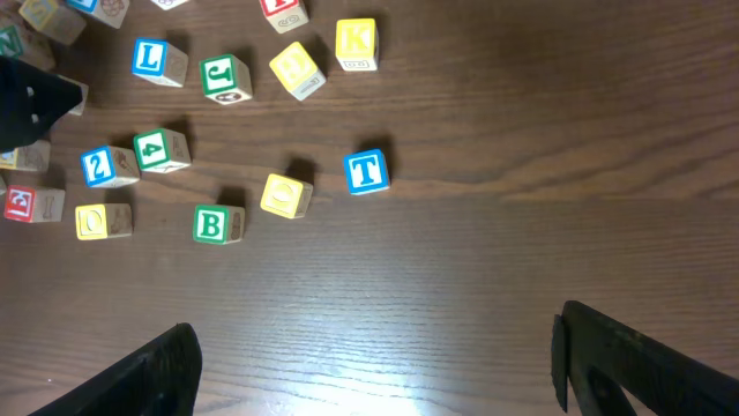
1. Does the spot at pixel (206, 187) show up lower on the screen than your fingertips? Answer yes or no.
No
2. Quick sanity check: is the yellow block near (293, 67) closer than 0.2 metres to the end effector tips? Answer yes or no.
No
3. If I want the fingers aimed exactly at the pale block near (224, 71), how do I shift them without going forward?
0.117 metres to the left, 0.045 metres up
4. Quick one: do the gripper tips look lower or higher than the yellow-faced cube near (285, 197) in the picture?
Lower
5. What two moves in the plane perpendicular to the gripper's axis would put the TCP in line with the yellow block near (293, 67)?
0.059 metres to the left, 0.048 metres up
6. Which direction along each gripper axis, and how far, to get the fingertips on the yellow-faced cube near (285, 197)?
0.065 metres to the left, 0.046 metres down, 0.203 metres forward
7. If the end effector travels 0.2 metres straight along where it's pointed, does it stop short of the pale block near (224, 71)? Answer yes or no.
Yes
